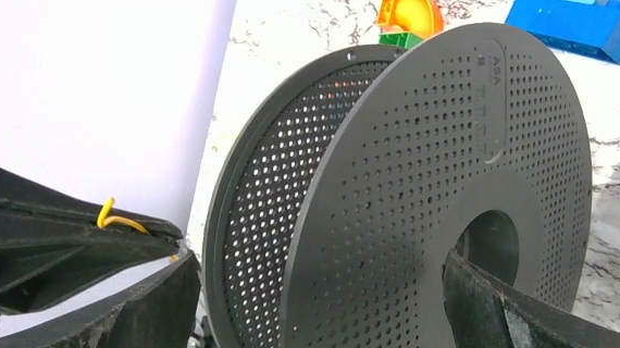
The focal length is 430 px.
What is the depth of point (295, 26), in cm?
51.2
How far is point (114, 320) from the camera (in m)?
0.093
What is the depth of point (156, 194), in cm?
71.7
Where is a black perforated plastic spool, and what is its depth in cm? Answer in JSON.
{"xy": [275, 154], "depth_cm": 17.8}
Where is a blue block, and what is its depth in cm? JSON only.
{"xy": [597, 32], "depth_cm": 21.9}
